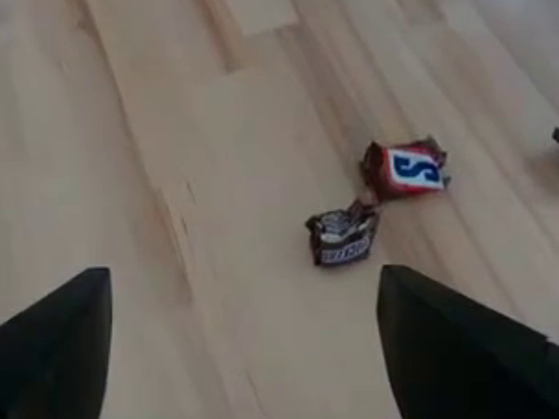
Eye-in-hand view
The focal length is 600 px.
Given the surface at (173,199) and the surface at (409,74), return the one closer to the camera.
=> the surface at (173,199)
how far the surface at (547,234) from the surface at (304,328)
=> about 151 millimetres
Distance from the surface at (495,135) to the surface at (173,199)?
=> about 202 millimetres
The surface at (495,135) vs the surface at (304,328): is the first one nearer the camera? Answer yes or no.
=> no
